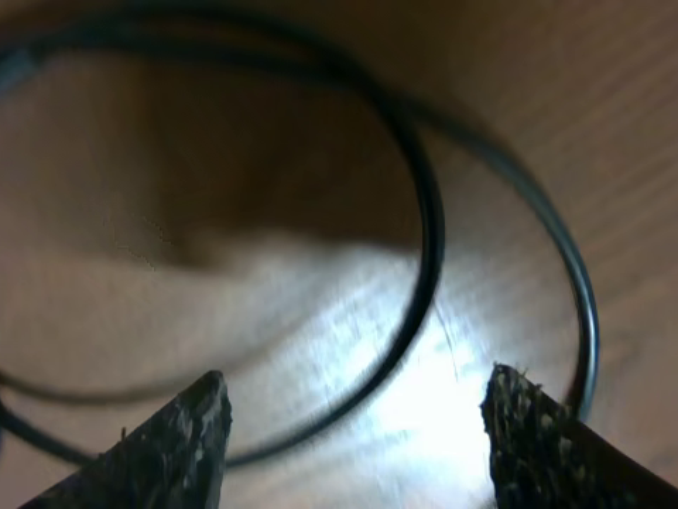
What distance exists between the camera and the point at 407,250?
12.8 cm

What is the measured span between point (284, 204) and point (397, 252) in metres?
0.034

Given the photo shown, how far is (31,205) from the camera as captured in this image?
0.403 feet

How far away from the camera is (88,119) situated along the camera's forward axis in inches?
4.60

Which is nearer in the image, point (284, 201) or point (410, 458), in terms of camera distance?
point (284, 201)

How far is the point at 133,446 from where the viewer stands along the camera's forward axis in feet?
0.212

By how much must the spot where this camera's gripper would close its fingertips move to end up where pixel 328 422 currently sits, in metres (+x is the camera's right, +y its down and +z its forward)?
(-0.005, 0.018, 0.048)

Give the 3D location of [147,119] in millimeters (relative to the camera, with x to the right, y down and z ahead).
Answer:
(-49, -34, 117)

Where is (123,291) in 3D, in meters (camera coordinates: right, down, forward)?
(-0.060, 0.011, 0.130)

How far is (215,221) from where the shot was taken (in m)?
0.125

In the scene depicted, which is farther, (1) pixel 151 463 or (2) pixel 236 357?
(2) pixel 236 357

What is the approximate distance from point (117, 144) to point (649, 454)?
18.9 cm

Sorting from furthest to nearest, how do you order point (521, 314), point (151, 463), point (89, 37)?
point (521, 314) → point (89, 37) → point (151, 463)

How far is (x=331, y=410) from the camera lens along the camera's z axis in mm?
142

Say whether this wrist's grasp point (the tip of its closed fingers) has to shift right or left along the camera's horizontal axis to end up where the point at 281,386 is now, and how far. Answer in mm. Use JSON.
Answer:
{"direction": "left", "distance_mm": 19}

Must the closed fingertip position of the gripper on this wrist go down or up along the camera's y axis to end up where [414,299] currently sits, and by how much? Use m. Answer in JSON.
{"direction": "up", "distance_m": 0.022}

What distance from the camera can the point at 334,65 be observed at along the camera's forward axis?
0.114 meters

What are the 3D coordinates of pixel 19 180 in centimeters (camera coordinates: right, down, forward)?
(-8.4, -1.9, 12.1)

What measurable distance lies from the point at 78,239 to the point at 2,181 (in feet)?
0.077

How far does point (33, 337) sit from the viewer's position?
0.133 metres

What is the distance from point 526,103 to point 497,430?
3.19 inches

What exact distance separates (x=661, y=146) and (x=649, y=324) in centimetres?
5.3

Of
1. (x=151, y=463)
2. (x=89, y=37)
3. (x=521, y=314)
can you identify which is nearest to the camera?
(x=151, y=463)

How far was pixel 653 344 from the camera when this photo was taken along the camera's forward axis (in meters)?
0.138

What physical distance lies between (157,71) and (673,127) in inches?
5.33

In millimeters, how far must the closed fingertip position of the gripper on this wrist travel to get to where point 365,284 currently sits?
44
